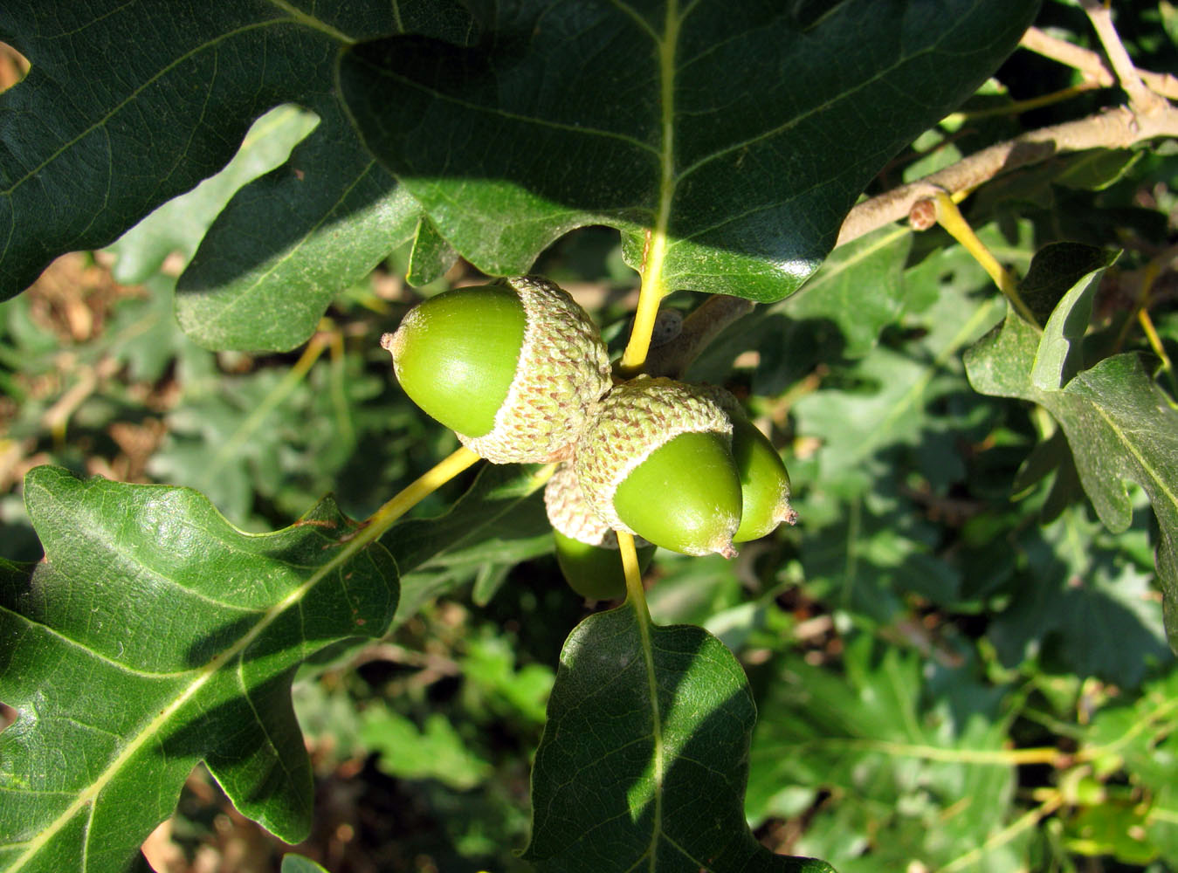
The acorn located at (503, 367) is approximately two centimetres in width.
The camera depth at the acorn located at (503, 367) is thirteen centimetres.
The physical length of the leaf stalk located at (981, 253) comes to roughly two centimetres.
Along the camera's viewing axis, the leaf stalk located at (981, 253) is thirteen centimetres out.
